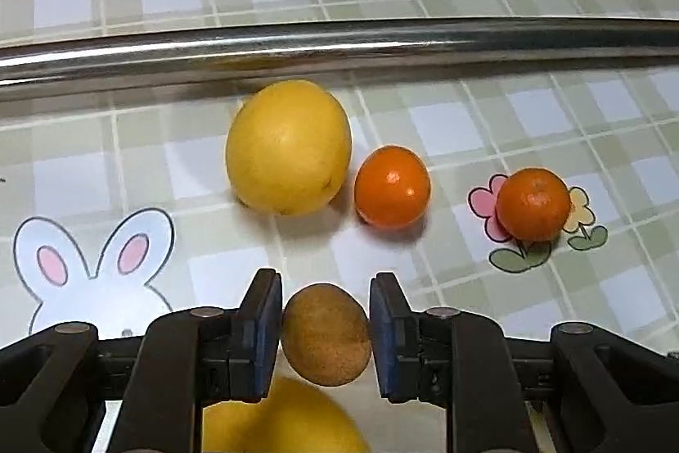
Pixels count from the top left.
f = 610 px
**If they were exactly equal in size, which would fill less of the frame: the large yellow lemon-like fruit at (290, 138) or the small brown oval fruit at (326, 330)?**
the large yellow lemon-like fruit

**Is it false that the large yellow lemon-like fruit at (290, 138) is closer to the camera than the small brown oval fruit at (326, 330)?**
yes

